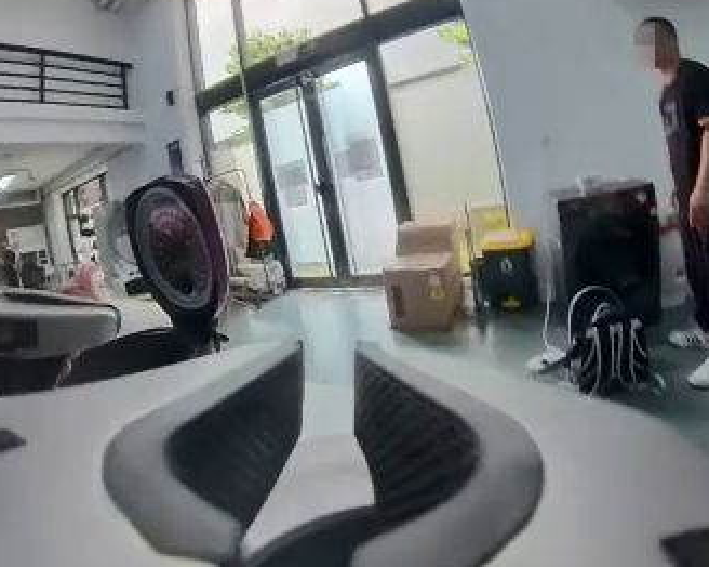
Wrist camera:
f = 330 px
Operator: Point (338, 271) closer than point (599, 139)?
(A) Yes
(B) No
Robot: B
Operator: Estimate how far from the lens point (338, 260) is.
(A) 20.9 ft
(B) 3.7 ft
(C) 6.6 ft
(D) 11.7 ft
Robot: D
Operator: Check which of point (597, 340) and point (429, 156) is farther from the camera.
(A) point (429, 156)
(B) point (597, 340)
Robot: A
